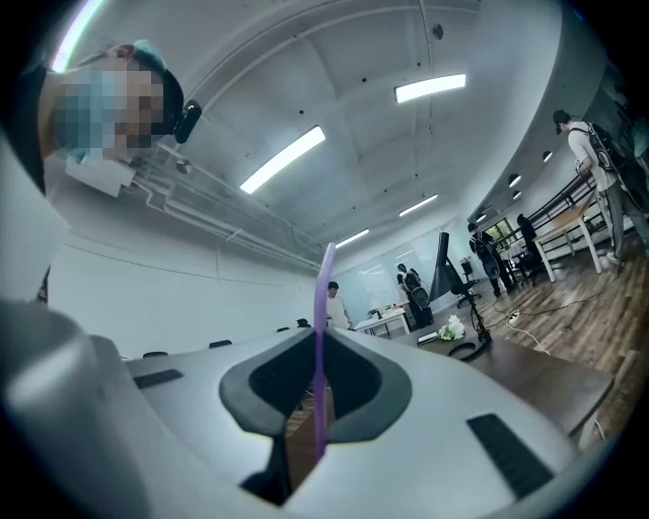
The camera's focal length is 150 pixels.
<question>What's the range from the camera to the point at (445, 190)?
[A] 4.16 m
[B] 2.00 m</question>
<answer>[A] 4.16 m</answer>
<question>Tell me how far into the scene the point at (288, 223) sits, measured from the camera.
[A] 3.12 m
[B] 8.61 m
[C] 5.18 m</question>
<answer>[A] 3.12 m</answer>
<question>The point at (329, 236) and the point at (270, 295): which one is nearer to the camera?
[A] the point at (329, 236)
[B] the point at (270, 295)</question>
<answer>[B] the point at (270, 295)</answer>
